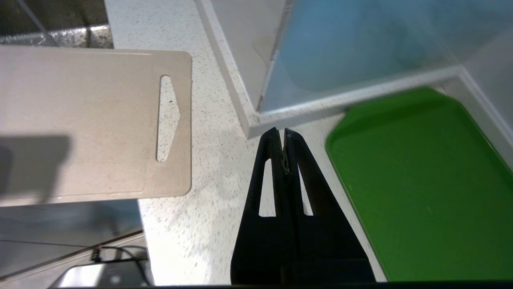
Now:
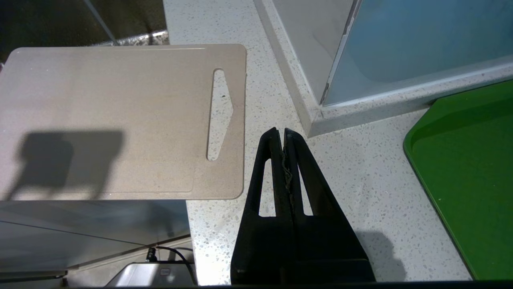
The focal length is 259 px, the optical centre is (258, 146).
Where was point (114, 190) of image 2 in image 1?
[63, 193]
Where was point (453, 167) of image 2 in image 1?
[360, 161]
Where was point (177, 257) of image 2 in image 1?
[124, 256]
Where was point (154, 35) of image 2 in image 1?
[92, 29]
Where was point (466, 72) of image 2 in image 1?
[371, 86]
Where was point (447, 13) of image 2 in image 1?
[347, 48]
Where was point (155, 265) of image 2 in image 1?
[101, 266]
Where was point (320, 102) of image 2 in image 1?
[257, 110]
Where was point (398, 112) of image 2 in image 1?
[321, 117]
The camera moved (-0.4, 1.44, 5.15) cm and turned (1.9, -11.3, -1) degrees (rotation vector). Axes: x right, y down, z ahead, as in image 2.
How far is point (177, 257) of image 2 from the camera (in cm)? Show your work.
Match in image 1: (124, 256)
Lens distortion: small
With the camera's turn undone = (124, 256) rotated by (-1.9, 11.3, 1) degrees = (180, 256)
Parallax in x = 180 − 177 = 3 px, too small to triangulate
Estimated depth ≈ 101.4 cm
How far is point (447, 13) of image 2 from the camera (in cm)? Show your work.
Match in image 1: (347, 48)
Lens distortion: small
With the camera's turn undone = (347, 48) rotated by (-1.9, 11.3, 1) degrees = (409, 51)
Parallax in x = 409 − 447 = -38 px
Pixels from centre = 409 − 258 = 151 px
Depth = (focal length × move right − pixels from centre × move ahead) ÷ parallax = (259 × (-0.4) − 151 × 5.15) ÷ (-38) = (-103.6 − 777.65) ÷ (-38) = -881.25 ÷ (-38) = 23.2 cm
